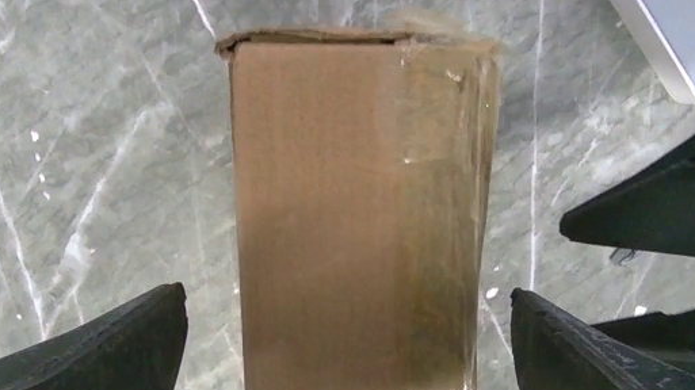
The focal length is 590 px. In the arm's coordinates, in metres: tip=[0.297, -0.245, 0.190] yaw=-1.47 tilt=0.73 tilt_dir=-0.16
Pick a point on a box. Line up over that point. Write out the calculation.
Box: pixel (362, 104)
Spot straight below the gripper: (347, 298)
Gap right in the picture ≈ 0.002 m
Gap up in the picture ≈ 0.048 m
Picture right, in the arm's axes = (cos(yaw), sin(yaw)) = (cos(-1.47), sin(-1.47)) = (0.101, -0.995)
Picture up, in the arm's axes = (-sin(yaw), cos(yaw)) = (0.995, 0.101)
Move = gap right × picture right + gap up × picture up = 0.002 × (0.101, -0.995) + 0.048 × (0.995, 0.101) = (0.048, 0.003) m
Target = tip + move = (0.297, -0.245) + (0.048, 0.003) = (0.345, -0.242) m
Distance to move = √(0.048² + 0.003²) = 0.048 m
Already lined up (within 0.02 m)? 0.048 ≥ 0.02, so no
